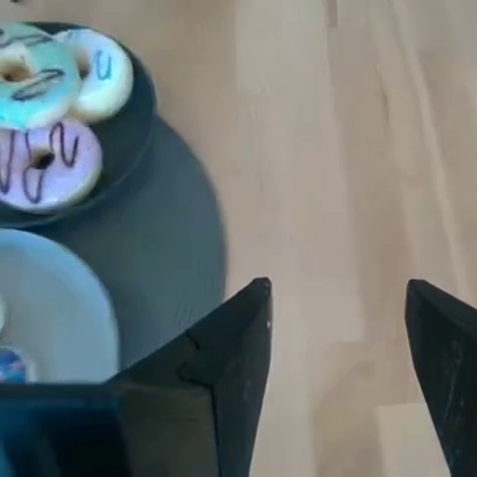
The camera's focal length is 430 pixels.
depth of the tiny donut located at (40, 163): 323 mm
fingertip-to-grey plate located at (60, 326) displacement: left 181 mm / down 111 mm / forward 165 mm
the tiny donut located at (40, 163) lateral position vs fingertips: left 208 mm
